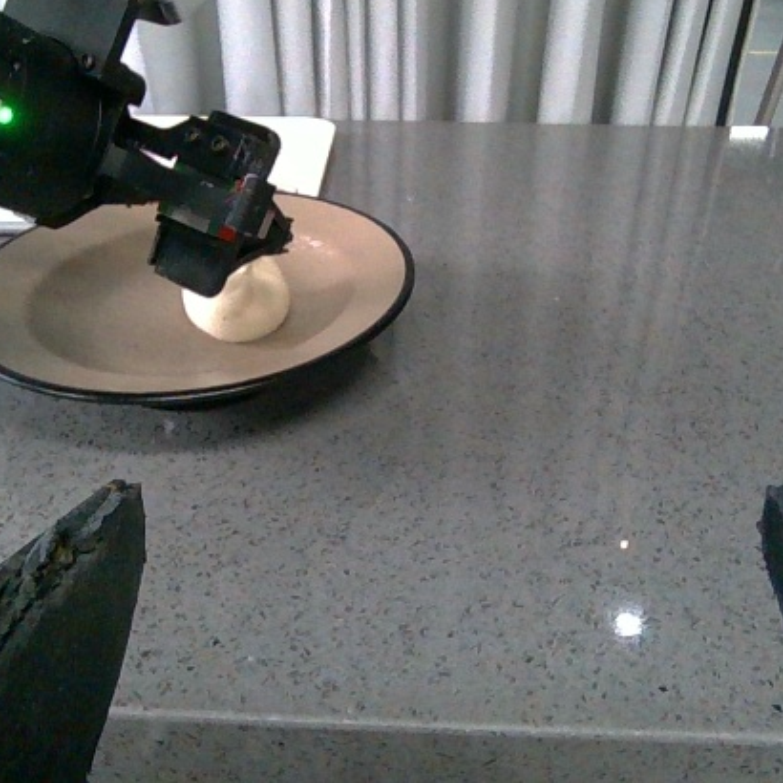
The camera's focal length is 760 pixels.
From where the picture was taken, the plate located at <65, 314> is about 0.379 m away.
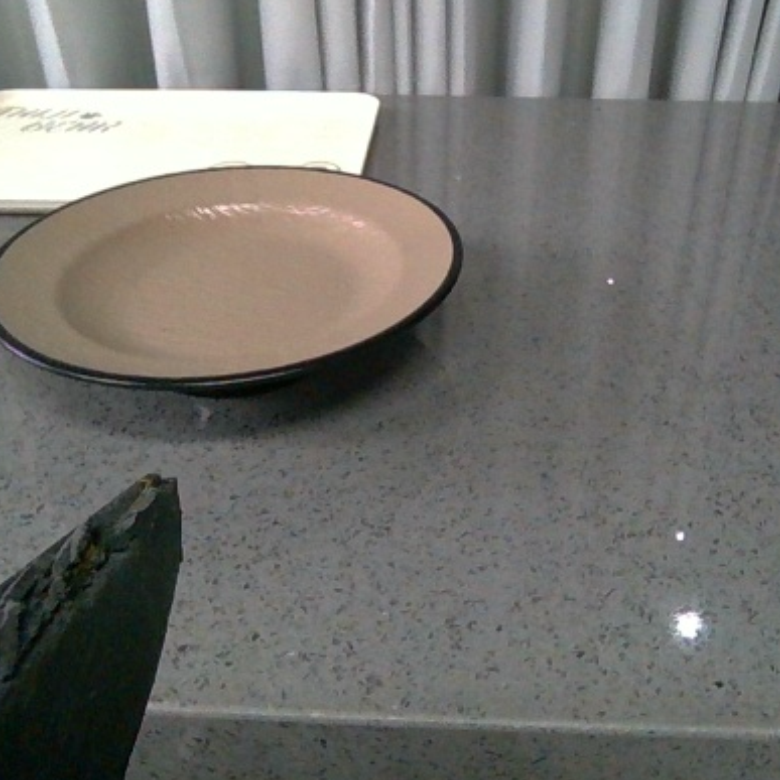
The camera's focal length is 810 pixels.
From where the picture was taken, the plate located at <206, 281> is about 0.420 m away.
